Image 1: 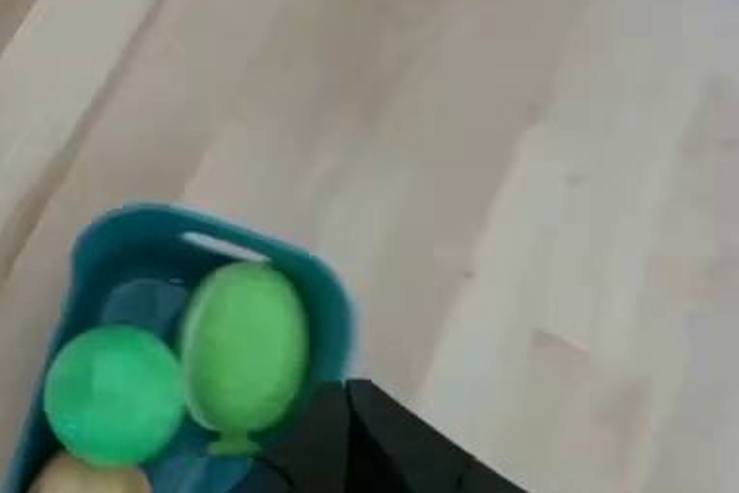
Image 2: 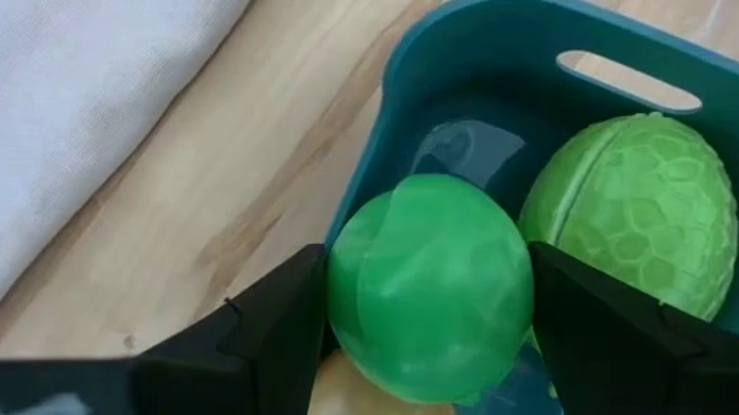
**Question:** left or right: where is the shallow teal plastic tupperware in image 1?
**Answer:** Left

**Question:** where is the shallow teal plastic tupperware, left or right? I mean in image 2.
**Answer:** Right

